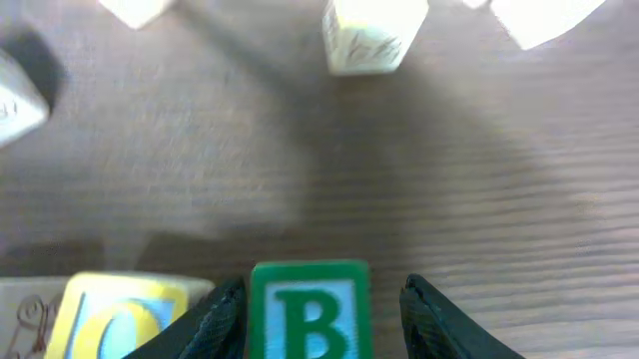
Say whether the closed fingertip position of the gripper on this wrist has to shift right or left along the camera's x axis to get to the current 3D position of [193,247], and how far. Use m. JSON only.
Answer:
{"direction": "left", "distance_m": 0.044}

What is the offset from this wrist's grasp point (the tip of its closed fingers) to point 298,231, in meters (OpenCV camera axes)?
(-0.008, -0.015, 0.022)

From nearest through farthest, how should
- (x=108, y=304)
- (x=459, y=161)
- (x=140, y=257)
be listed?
(x=108, y=304) → (x=140, y=257) → (x=459, y=161)

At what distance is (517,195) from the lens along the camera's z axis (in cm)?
12.8

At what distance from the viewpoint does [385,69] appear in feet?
0.452

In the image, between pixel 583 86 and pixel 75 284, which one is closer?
pixel 75 284

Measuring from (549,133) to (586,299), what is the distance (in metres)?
0.067

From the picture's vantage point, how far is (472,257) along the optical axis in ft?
0.393

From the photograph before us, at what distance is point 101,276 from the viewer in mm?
80

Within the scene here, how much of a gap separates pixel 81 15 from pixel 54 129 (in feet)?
0.169

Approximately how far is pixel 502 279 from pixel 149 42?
0.167 metres

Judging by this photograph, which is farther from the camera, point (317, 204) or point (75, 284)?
point (317, 204)

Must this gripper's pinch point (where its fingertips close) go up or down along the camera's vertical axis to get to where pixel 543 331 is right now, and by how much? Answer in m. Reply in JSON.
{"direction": "down", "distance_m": 0.021}

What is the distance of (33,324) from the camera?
8.6 centimetres

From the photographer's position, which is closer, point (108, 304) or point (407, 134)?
point (108, 304)

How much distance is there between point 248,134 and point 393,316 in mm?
85

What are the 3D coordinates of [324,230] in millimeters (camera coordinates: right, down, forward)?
(1, 18, 118)

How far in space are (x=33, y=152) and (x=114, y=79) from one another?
39mm

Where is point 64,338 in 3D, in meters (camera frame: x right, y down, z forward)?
(-0.061, 0.037, 0.075)

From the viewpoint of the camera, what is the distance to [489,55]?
14.6 centimetres

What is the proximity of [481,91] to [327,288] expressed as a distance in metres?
0.111

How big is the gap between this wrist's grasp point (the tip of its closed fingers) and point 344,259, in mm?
23

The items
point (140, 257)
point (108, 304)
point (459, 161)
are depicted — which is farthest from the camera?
point (459, 161)

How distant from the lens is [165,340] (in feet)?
0.204

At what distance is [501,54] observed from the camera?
5.78 inches

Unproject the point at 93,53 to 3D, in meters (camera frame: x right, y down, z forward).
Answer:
(-0.092, -0.051, 0.129)

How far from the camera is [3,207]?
0.110m
